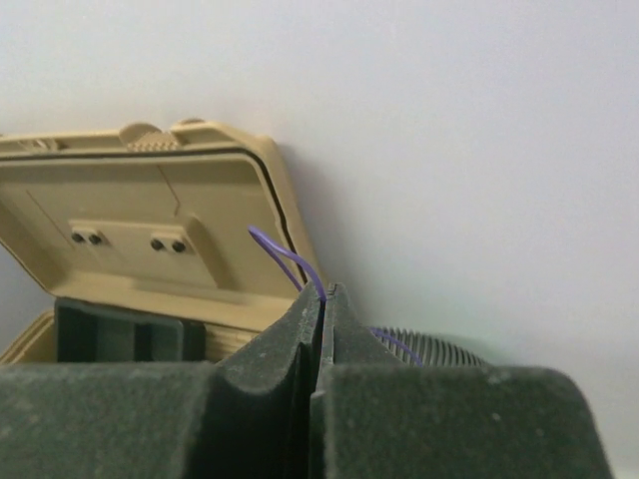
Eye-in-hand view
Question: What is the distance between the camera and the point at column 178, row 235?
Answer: Around 42.1 cm.

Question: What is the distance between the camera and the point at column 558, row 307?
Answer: Around 31.7 cm.

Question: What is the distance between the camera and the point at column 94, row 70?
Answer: Around 35.1 cm.

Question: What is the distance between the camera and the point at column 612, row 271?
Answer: Around 27.6 cm.

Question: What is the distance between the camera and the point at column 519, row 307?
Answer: Around 33.3 cm.

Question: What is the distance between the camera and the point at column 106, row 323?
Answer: Around 53.7 cm.

